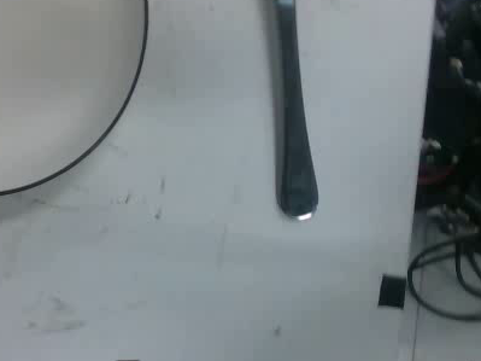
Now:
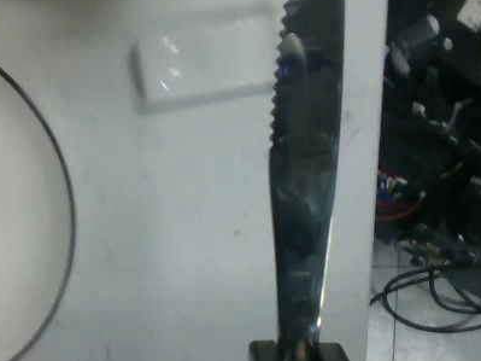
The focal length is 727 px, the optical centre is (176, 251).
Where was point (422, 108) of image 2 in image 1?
[459, 64]
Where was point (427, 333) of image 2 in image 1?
[449, 321]
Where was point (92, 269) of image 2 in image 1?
[153, 98]
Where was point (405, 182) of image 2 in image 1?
[438, 146]
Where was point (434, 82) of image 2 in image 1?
[472, 42]
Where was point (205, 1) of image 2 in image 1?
out of view
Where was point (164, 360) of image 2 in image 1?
[215, 194]
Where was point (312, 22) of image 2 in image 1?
out of view
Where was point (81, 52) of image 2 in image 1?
out of view
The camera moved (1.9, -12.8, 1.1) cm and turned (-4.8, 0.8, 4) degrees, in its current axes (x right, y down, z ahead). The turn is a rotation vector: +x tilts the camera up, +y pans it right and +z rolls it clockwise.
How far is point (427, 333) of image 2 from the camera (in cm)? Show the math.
Match in image 1: (449, 321)
Lens distortion: small
Without the rotation = (449, 321) rotated by (4.8, -0.8, -4) degrees = (439, 241)
Parallax in y = 241 - 333 = -92 px
Pixels from centre = 241 - 251 = -10 px
Depth = (focal length * move down - pixels from centre * move ahead) / parallax = (727 * (-12.8) - (-10) * 1.1) / (-92) = (-9305.6 - (-11)) / (-92) = -9294.6 / (-92) = 101.0 cm
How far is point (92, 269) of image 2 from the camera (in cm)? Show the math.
Match in image 1: (153, 98)
Lens distortion: small
Without the rotation = (153, 98) rotated by (4.8, -0.8, -4) degrees = (129, 35)
Parallax in y = 35 - 269 = -234 px
Pixels from centre = 35 - 251 = -216 px
Depth = (focal length * move down - pixels from centre * move ahead) / parallax = (727 * (-12.8) - (-216) * 1.1) / (-234) = (-9305.6 - (-237.6)) / (-234) = -9068 / (-234) = 38.8 cm
